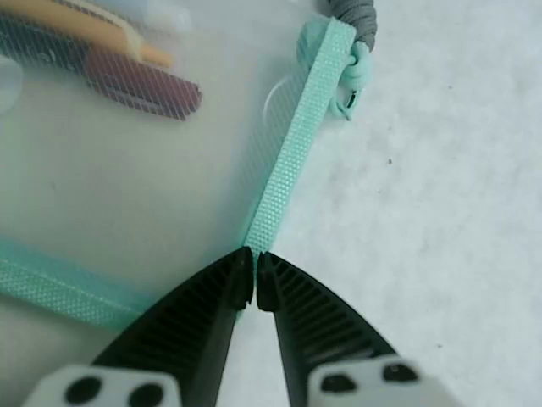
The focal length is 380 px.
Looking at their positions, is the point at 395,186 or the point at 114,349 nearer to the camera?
the point at 114,349

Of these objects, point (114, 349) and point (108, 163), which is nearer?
point (114, 349)

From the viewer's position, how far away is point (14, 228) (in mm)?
139

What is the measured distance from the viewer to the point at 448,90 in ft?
0.593

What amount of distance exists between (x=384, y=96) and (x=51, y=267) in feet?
0.507

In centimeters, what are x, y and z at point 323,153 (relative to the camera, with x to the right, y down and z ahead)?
(2.0, -2.3, 17.2)

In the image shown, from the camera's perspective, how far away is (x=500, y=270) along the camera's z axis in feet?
0.573

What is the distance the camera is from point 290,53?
0.517ft

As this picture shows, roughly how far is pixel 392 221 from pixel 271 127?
68 mm

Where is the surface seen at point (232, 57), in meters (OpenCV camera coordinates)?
(-0.019, -0.060, 0.156)

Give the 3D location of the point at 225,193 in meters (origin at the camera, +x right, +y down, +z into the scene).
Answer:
(-0.021, -0.004, 0.152)

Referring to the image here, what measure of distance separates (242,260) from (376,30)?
11.7 centimetres

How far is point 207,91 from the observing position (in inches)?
6.04

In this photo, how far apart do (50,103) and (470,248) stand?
184 mm

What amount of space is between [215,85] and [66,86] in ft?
0.181

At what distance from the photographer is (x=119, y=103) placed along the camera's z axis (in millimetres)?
147

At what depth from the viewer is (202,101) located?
153 millimetres

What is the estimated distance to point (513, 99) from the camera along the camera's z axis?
0.184 metres

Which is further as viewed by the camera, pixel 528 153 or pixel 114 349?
pixel 528 153

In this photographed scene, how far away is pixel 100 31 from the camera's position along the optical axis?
151 mm

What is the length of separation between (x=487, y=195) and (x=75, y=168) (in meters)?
0.175
